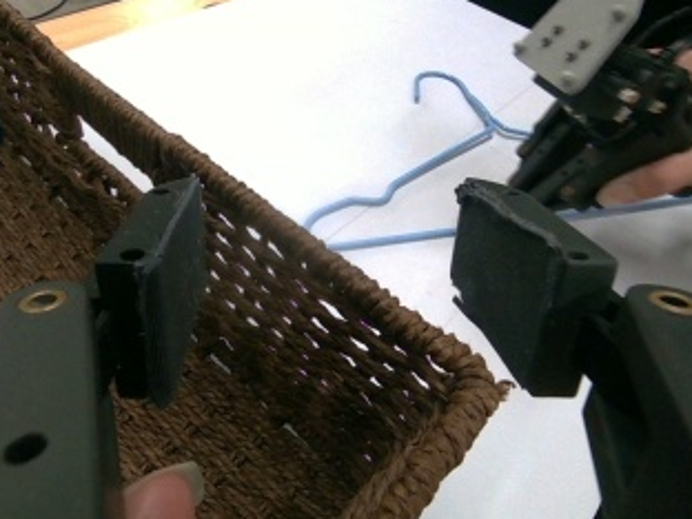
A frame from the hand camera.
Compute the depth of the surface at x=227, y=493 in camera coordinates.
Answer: 8.1 in.
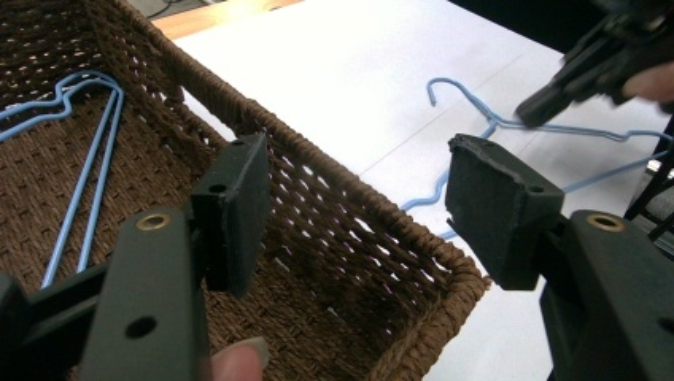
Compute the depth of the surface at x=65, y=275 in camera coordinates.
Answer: 8.7 in.
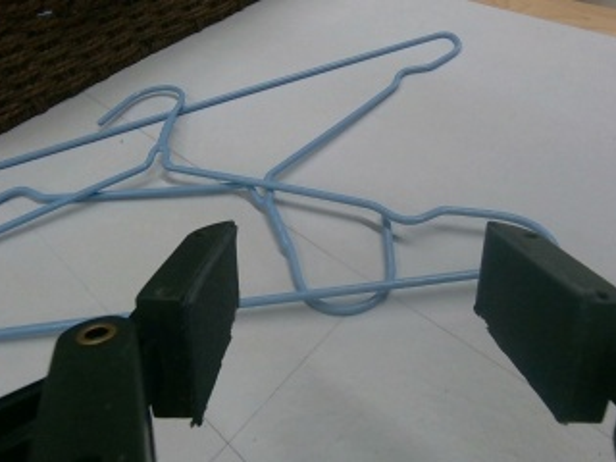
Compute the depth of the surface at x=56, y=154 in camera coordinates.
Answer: 11.2 in.
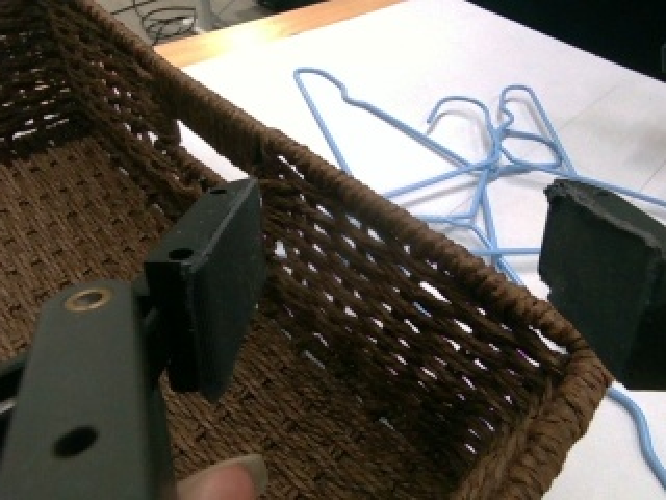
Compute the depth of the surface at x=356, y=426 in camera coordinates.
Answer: 8.4 in.
